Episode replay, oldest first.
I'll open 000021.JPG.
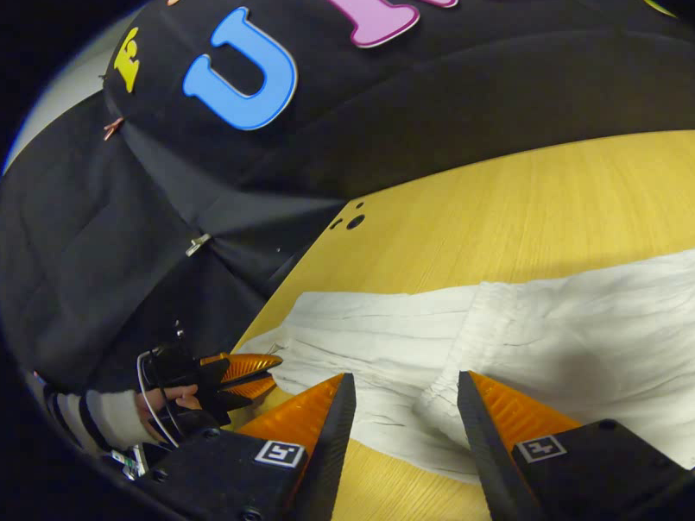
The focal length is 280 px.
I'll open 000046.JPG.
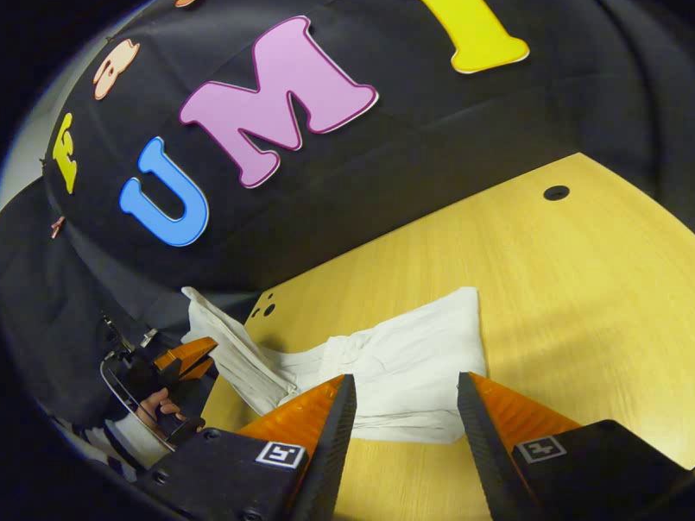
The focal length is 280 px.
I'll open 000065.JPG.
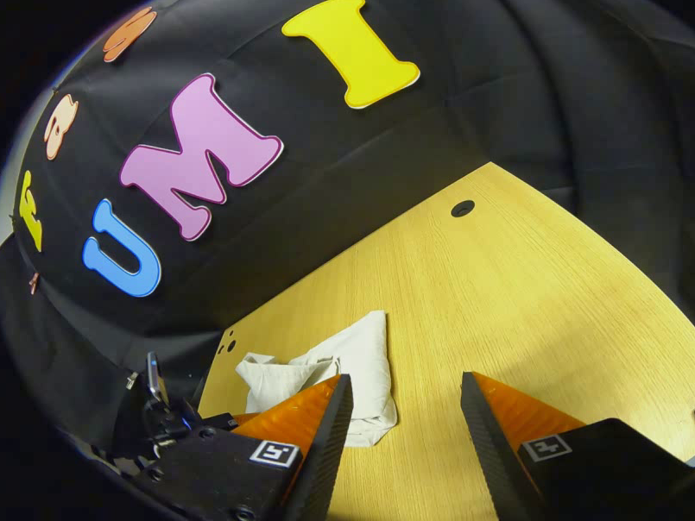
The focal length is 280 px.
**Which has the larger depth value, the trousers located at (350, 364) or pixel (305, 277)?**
pixel (305, 277)

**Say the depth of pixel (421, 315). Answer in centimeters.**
43.1 centimeters or so.

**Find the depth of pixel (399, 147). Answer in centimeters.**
63.2 centimeters or so.

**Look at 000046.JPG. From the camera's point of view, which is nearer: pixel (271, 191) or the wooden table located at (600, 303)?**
The wooden table located at (600, 303), I think.

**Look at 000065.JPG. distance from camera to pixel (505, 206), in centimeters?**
Pixel (505, 206) sits about 47.4 centimeters away.

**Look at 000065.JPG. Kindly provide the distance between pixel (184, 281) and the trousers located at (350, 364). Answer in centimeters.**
roughly 70.1 centimeters

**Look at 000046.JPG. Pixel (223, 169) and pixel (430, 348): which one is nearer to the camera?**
Pixel (430, 348), by the look of it.

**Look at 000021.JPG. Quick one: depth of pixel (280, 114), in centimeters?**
Roughly 56.1 centimeters.

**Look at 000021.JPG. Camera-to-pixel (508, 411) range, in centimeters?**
I'd say 9.0 centimeters.

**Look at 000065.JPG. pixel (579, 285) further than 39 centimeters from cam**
no

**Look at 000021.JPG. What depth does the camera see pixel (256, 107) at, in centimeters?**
About 54.9 centimeters from the camera.

